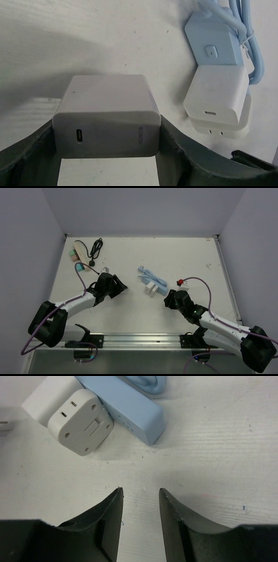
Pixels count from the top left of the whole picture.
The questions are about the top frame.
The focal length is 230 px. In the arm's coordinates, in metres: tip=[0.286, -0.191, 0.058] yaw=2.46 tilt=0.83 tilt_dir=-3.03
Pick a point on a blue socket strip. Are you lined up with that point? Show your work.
Blue socket strip: at (214, 45)
Spot straight below the gripper: (110, 117)
Offset right in the picture ≈ 0.145 m
Offset up in the picture ≈ 0.031 m
Picture right, in the arm's axes = (cos(yaw), sin(yaw)) = (cos(2.46), sin(2.46)) = (-0.777, 0.630)
Picture up, in the arm's axes = (-sin(yaw), cos(yaw)) = (-0.630, -0.777)
Move = offset right × picture right + offset up × picture up = 0.145 × (-0.777, 0.630) + 0.031 × (-0.630, -0.777) = (-0.132, 0.067) m
New position = tip + move = (0.286, -0.191) + (-0.132, 0.067) = (0.154, -0.124) m
Distance to move = √((-0.132)² + 0.067²) = 0.148 m
Lined up (within 0.02 m)? 0.148 ≥ 0.02, so no
